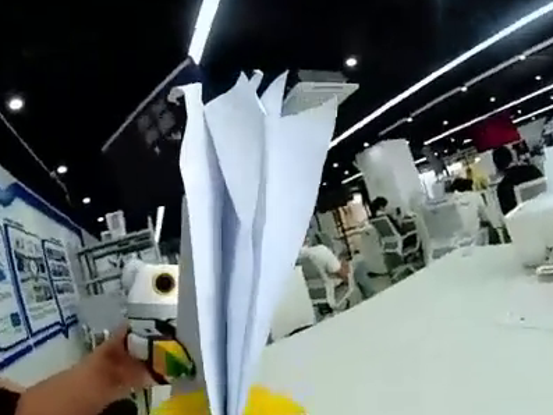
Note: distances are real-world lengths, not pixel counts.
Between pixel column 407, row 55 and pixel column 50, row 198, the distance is 5.40 meters.
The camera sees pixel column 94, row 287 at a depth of 4.39 meters.
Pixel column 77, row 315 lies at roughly 3.21 meters from the camera.
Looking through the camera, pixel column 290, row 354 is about 0.57 meters away.
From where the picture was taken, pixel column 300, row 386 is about 0.42 meters away.
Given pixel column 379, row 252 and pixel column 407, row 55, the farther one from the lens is pixel column 379, row 252.
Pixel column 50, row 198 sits 3.45 meters from the camera.
